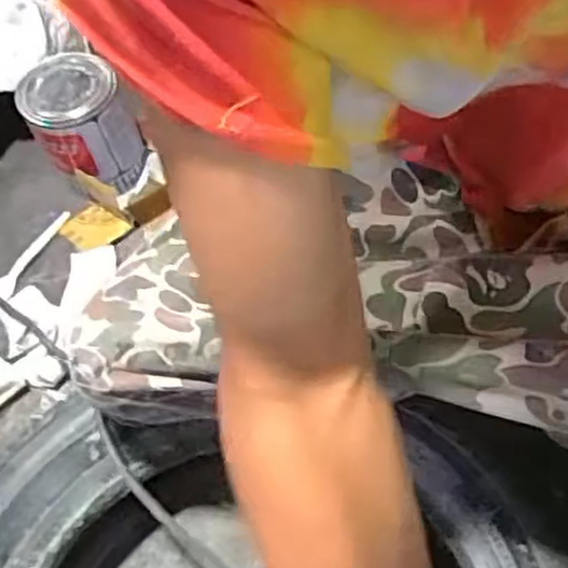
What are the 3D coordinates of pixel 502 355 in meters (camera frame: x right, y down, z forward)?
(0.110, 0.036, 0.360)

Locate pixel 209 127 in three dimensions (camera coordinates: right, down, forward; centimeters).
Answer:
(-2.5, -5.3, 25.7)

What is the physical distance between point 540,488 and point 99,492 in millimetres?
351

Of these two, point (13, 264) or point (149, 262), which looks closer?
point (149, 262)

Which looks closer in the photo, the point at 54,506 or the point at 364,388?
the point at 364,388

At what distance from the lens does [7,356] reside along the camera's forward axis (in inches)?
30.78

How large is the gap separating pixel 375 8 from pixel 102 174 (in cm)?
64.5

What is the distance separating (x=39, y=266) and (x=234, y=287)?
59.8 centimetres

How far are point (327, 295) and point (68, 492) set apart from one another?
376 mm

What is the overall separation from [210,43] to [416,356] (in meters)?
0.213

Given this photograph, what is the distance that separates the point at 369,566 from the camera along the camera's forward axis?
0.329 m

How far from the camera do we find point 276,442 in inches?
13.16

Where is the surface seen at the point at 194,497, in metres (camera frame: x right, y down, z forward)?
(-0.089, 0.218, 0.759)

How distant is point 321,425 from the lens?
1.113ft

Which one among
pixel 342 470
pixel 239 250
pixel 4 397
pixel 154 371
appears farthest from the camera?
pixel 4 397

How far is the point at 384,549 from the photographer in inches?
13.19

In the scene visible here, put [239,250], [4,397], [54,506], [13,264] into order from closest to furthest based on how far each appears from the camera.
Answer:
[239,250] → [54,506] → [4,397] → [13,264]

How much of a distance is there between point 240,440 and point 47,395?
1.609 ft

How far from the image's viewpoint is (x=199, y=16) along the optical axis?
0.236 metres

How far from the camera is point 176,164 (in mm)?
286

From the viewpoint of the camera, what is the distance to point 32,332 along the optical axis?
790mm

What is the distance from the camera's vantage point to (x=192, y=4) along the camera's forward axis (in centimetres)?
23.5

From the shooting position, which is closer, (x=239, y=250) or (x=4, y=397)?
(x=239, y=250)
